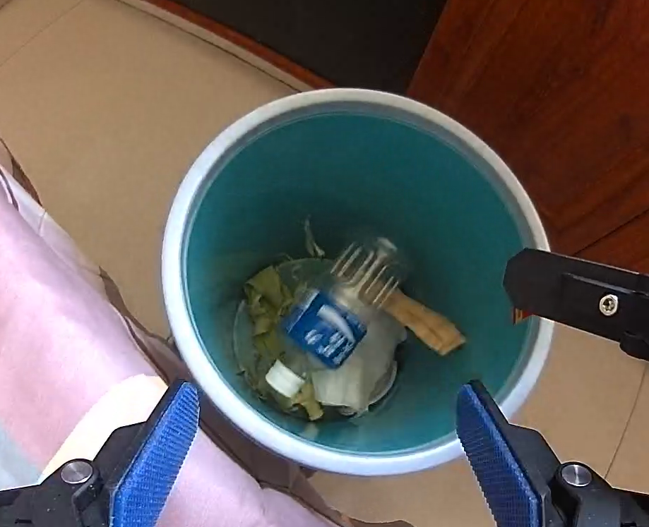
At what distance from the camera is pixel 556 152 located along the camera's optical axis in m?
0.512

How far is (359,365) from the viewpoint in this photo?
0.411 m

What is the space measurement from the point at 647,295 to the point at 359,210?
0.301m

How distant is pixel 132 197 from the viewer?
69.6 centimetres

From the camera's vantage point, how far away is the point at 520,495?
70 millimetres

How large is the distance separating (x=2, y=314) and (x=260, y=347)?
12.09 inches

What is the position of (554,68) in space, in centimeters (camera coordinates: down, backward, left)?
(-22.9, -41.6, -26.6)

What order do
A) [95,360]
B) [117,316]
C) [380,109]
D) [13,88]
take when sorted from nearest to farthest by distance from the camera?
[95,360] < [117,316] < [380,109] < [13,88]

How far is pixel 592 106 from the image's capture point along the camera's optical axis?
419mm

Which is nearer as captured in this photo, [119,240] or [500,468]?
[500,468]

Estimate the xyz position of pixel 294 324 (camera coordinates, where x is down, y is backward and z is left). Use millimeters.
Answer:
(50, -354, 25)

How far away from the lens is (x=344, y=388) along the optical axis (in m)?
0.396

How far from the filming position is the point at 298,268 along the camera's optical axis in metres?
0.442

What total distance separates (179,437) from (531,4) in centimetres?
49.6

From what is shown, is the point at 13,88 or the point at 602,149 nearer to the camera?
the point at 602,149

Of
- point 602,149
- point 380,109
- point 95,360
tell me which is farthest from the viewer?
point 602,149

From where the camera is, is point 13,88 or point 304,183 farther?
point 13,88

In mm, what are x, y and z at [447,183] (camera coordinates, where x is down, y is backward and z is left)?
(-60, -309, -91)

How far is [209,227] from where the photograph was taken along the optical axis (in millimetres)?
268

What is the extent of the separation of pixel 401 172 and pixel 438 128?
0.053 metres

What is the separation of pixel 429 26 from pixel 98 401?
1.758ft

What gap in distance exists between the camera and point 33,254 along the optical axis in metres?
0.169

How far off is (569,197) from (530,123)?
5.25 inches
